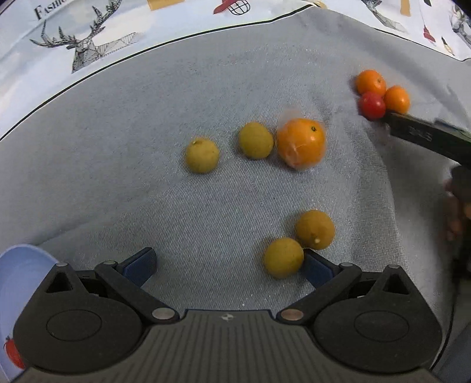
If a waterline drawn on the image rose steadily from its bottom edge, which of the red tomato located at (371, 105) or the yellow fruit located at (283, 257) would it reach first?
=> the yellow fruit
From the viewpoint of someone looking back toward the camera, is the red tomato located at (371, 105) left of the yellow fruit located at (283, 257)?
=> yes
Going to the red tomato located at (371, 105) after the yellow fruit located at (283, 257), would the gripper head left or right?
=> right
